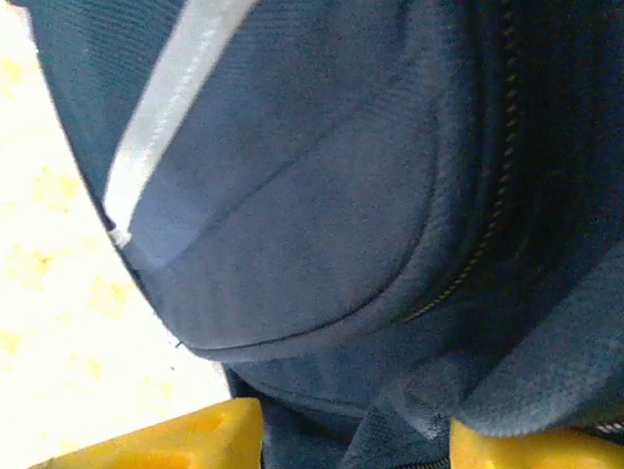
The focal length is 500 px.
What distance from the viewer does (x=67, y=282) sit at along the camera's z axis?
621 mm

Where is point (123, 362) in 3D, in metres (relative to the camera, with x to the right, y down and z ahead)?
(-0.232, 0.159, 0.644)

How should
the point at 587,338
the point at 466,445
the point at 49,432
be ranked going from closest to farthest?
the point at 587,338, the point at 466,445, the point at 49,432

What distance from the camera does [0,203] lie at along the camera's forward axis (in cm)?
59.4

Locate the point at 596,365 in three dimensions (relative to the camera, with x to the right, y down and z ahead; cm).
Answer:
(3.4, 1.6, 5.7)

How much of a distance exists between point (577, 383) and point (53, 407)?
2.182ft

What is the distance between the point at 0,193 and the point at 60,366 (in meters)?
0.210

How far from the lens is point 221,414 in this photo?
8.3 cm

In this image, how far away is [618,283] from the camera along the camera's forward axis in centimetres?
5.8

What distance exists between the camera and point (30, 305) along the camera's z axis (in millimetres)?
601

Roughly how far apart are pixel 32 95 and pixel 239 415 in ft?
2.124

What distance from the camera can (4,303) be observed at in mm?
590

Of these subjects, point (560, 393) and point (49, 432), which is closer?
point (560, 393)

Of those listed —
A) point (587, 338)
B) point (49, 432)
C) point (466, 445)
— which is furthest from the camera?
point (49, 432)

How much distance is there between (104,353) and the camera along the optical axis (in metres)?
0.635

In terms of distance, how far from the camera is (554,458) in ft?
0.224

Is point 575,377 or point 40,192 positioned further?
point 40,192

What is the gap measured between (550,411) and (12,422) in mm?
665

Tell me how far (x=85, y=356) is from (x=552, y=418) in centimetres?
65.0

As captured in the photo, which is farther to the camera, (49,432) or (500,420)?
(49,432)

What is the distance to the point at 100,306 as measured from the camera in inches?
25.01

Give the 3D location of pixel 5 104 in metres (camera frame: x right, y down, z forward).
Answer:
(-0.349, -0.148, 0.602)

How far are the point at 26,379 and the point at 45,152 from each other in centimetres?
26.3
